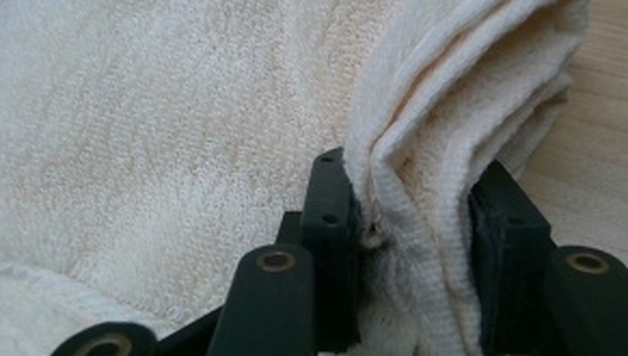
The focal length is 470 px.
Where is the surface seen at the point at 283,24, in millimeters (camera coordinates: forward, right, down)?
(112, -7, -37)

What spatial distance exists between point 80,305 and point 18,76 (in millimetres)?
74

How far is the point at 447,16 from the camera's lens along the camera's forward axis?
0.258 ft

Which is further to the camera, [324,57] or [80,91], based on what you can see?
[80,91]

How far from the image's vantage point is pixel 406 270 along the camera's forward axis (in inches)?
3.28

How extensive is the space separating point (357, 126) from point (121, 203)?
68 mm

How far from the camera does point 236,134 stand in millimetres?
113

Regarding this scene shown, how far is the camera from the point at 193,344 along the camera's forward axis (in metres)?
0.066

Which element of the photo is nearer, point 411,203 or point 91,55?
point 411,203

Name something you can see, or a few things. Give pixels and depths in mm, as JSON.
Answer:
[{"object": "folded hem", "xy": [413, 212], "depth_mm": 81}]

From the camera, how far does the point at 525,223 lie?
7.0 centimetres

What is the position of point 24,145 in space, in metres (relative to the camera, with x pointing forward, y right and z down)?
(0.138, -0.080, -0.009)

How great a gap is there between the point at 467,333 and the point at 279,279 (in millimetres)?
37

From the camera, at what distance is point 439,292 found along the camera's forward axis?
0.080 metres

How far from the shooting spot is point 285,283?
2.59 inches

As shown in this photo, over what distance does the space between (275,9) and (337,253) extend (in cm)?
6.8

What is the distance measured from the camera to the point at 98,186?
12.7 cm

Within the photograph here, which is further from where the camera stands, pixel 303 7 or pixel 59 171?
pixel 59 171
